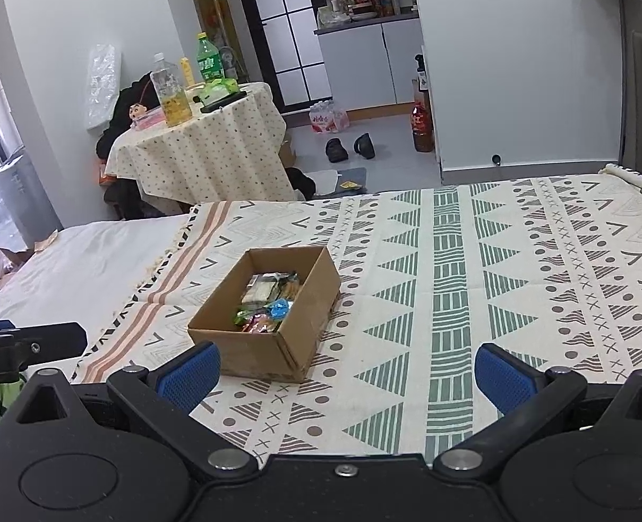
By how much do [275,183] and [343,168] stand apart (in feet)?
3.40

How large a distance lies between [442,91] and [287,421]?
64.91 inches

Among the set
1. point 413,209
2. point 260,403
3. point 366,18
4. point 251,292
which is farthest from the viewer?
point 366,18

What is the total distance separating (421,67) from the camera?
1844 millimetres

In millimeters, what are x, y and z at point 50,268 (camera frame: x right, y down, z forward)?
(-921, 33, 1121)

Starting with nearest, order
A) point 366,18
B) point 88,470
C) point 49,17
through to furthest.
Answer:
point 88,470, point 49,17, point 366,18

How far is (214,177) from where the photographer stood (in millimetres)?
1163

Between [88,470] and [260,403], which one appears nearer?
[88,470]

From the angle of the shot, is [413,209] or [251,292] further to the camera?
[413,209]

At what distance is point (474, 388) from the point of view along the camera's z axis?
0.44m

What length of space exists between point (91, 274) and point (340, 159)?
1.71 m

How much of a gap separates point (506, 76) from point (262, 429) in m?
1.71

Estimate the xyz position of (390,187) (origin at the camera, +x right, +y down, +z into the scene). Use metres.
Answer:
(0.348, -0.370, 1.954)

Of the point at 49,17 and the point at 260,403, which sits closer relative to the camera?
the point at 260,403

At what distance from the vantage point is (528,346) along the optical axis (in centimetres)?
46.9

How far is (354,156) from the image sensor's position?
7.786 ft

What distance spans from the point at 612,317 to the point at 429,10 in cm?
151.7

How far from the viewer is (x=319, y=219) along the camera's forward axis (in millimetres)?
916

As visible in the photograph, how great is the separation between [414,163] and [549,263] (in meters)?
1.62

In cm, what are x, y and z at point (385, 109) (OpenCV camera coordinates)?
(48.4, -115.9, 286.5)

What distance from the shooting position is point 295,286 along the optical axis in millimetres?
651

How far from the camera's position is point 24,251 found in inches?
86.65

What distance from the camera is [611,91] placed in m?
1.33
